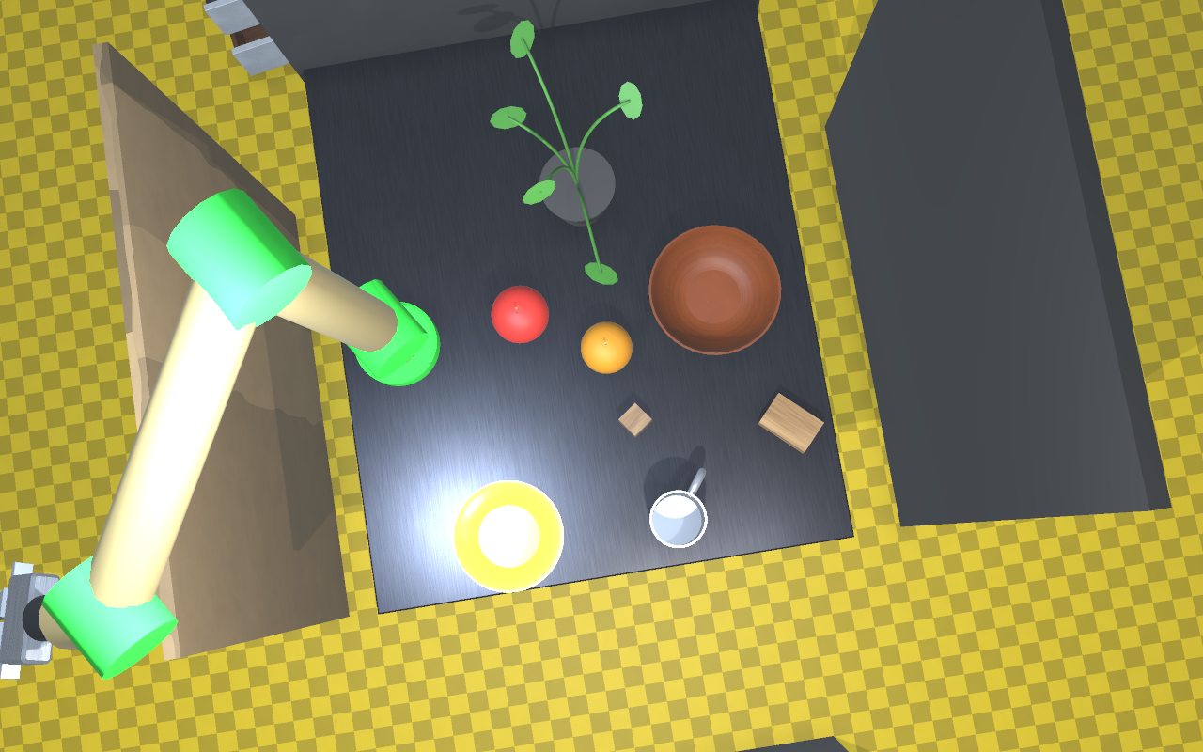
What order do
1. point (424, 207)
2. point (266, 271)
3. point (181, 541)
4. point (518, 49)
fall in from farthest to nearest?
point (424, 207) → point (181, 541) → point (518, 49) → point (266, 271)

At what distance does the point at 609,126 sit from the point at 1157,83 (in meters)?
1.293

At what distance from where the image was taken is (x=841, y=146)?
2.389 m

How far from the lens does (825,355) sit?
2.468m

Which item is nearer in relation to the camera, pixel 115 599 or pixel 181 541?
pixel 115 599

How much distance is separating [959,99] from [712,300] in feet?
1.285

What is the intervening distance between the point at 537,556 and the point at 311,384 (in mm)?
897

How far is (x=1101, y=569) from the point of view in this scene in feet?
7.881

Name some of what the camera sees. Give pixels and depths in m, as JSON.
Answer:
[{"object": "cube", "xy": [635, 420], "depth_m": 1.690}, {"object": "mug", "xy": [679, 516], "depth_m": 1.699}]

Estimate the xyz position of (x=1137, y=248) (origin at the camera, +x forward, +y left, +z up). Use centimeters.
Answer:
(247.2, -99.5, 23.6)

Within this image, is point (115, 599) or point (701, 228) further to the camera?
point (701, 228)

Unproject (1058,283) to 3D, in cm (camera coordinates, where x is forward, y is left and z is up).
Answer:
(136.0, -46.7, 9.5)

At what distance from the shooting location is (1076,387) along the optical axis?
53.45 inches

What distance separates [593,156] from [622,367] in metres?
0.268

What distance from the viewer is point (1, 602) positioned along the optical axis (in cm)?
132.9

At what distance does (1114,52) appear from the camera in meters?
2.520

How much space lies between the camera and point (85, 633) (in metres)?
1.192

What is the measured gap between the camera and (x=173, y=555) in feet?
5.229
